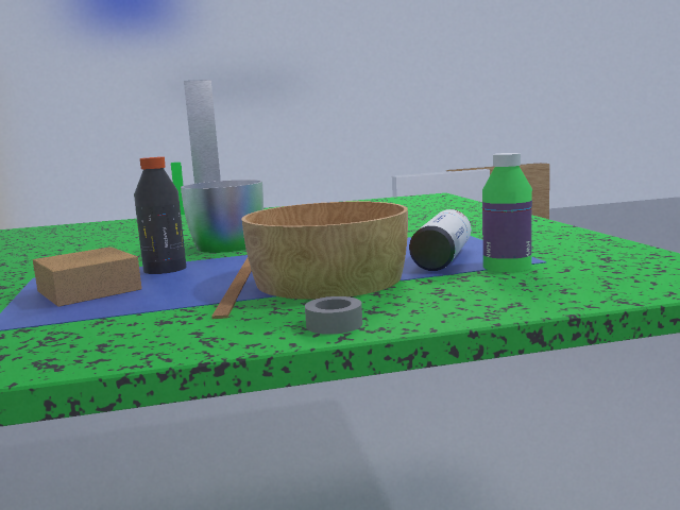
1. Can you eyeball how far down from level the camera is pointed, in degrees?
12
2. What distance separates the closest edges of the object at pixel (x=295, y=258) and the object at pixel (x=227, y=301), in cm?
1.3
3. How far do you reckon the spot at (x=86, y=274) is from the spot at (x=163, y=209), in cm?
13.8
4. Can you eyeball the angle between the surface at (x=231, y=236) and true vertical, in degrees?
13
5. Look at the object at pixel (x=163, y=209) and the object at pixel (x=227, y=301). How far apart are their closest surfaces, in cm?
7.6
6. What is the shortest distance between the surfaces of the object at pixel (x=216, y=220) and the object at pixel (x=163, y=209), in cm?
6.6
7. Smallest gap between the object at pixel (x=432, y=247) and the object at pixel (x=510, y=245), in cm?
2.7
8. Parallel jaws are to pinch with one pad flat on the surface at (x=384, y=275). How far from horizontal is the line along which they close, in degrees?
12
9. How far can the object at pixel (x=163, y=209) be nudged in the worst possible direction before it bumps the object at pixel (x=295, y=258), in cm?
11.9
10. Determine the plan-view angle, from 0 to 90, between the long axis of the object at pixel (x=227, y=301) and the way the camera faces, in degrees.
0
